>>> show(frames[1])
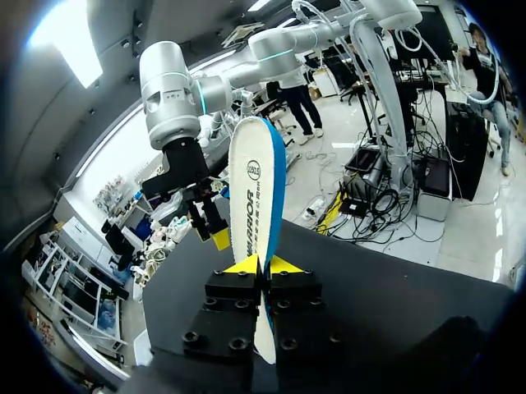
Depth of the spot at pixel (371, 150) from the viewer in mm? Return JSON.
{"answer_mm": 1053}
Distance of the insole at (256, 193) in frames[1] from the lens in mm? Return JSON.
{"answer_mm": 108}
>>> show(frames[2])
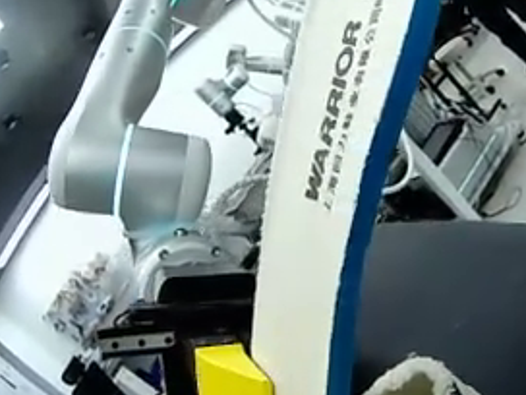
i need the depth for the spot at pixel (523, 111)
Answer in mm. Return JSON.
{"answer_mm": 1951}
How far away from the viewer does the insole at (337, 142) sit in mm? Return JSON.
{"answer_mm": 98}
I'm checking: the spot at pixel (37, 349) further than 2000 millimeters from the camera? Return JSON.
{"answer": true}
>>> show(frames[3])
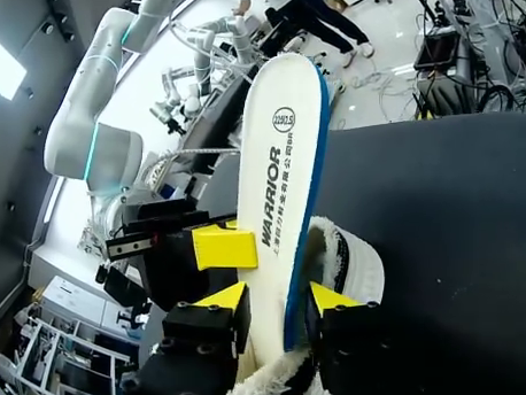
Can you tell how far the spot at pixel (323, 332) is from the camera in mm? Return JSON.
{"answer_mm": 72}
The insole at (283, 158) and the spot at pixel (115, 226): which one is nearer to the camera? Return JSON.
{"answer": "insole at (283, 158)"}
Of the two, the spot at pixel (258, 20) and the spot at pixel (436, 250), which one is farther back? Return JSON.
{"answer": "spot at pixel (258, 20)"}
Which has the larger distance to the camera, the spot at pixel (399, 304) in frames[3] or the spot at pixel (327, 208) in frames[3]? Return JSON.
{"answer": "spot at pixel (327, 208) in frames[3]"}
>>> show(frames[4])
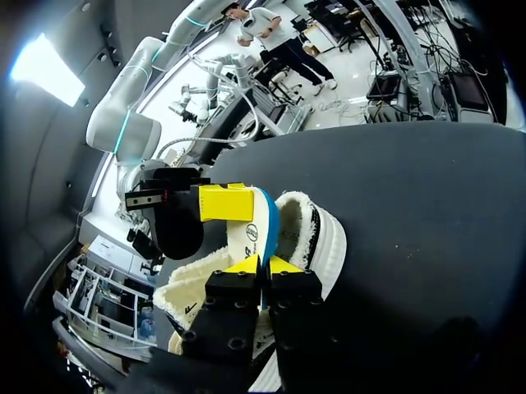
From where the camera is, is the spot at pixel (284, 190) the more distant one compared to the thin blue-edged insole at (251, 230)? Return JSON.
{"answer": true}
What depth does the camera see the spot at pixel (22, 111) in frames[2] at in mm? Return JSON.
{"answer_mm": 3959}
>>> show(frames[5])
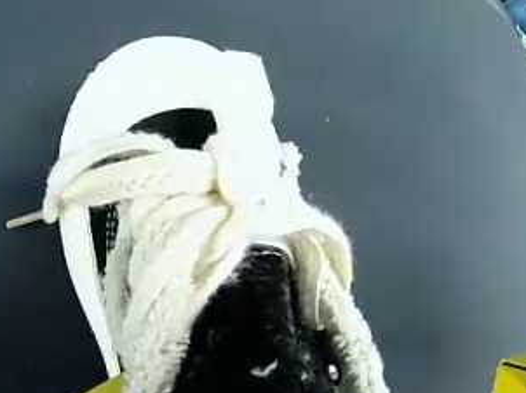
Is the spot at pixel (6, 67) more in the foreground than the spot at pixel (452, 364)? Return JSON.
{"answer": true}
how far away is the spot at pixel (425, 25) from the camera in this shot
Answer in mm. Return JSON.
{"answer_mm": 324}
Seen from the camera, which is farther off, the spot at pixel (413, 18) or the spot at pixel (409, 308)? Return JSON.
{"answer": "spot at pixel (413, 18)"}
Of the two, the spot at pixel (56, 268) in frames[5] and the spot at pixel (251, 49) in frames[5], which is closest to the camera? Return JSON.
{"answer": "spot at pixel (56, 268) in frames[5]"}
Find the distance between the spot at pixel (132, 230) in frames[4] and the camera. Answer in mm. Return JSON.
{"answer_mm": 2750}
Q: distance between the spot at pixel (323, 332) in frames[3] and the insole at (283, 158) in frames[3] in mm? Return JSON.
{"answer_mm": 71}
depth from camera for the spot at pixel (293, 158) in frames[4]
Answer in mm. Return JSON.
{"answer_mm": 254}
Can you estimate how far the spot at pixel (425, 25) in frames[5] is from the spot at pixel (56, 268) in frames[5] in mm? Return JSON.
{"answer_mm": 385}
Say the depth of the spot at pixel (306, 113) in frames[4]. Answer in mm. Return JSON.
{"answer_mm": 1818}
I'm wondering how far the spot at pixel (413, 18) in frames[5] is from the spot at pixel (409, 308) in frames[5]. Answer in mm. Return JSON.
{"answer_mm": 268}
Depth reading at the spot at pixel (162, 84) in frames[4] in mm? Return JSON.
{"answer_mm": 3325}
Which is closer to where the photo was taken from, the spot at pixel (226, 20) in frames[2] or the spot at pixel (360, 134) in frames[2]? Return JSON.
{"answer": "spot at pixel (360, 134) in frames[2]"}
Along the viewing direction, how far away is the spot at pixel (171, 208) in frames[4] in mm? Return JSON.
{"answer_mm": 164}
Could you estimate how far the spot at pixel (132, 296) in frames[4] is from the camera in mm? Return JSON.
{"answer_mm": 2095}
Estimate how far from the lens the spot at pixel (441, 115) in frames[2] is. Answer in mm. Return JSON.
{"answer_mm": 1851}
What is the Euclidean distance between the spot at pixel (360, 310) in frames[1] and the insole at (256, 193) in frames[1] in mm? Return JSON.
{"answer_mm": 295}
